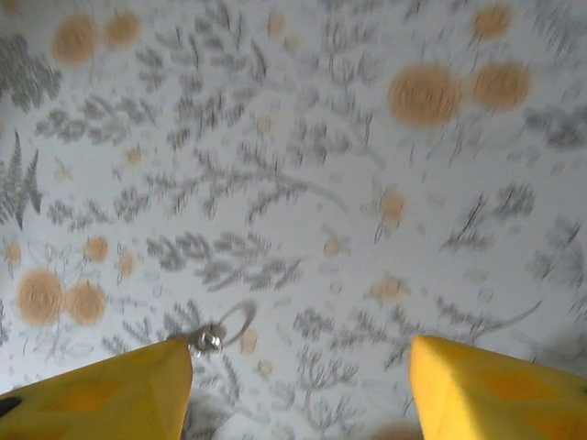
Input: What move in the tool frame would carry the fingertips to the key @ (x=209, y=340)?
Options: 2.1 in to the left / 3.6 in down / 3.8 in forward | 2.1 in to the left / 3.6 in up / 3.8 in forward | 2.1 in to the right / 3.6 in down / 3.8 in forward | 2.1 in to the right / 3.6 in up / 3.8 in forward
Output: 2.1 in to the left / 3.6 in down / 3.8 in forward
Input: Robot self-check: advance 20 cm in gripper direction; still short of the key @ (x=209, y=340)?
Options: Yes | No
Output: No
